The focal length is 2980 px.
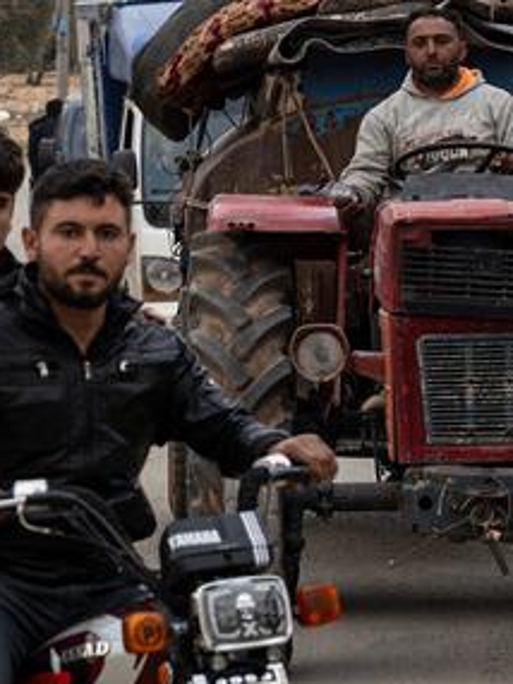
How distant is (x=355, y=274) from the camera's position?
11.5m

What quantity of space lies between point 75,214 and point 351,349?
213 inches

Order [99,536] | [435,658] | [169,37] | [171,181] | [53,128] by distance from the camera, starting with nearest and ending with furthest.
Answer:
[99,536]
[435,658]
[169,37]
[171,181]
[53,128]

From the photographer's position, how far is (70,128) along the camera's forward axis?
96.8 feet

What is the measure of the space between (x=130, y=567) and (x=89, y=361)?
0.50 meters

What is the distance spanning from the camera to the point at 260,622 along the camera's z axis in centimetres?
554

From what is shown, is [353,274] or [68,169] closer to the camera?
[68,169]

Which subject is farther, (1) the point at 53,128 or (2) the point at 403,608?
(1) the point at 53,128

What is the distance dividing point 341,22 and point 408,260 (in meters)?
2.26

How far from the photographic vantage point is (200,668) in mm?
5635

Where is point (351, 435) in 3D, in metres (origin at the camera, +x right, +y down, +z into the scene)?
(0.36, 0.36, 11.47)

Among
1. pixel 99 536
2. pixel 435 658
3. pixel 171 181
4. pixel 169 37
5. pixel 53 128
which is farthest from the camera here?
pixel 53 128

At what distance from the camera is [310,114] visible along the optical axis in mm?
12789

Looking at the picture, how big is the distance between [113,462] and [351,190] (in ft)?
18.3

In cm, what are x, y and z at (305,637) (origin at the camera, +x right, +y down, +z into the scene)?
(19, 111, 1134)

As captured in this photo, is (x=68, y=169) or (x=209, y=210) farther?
(x=209, y=210)

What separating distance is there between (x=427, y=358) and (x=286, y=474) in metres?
4.80

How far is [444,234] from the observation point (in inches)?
416

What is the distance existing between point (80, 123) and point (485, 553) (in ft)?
52.3

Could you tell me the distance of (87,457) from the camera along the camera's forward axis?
6025 millimetres

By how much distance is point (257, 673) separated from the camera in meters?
5.58

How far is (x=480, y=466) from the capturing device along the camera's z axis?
10655 millimetres

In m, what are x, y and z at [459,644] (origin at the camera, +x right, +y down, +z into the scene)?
(0.76, 1.12, 11.19)
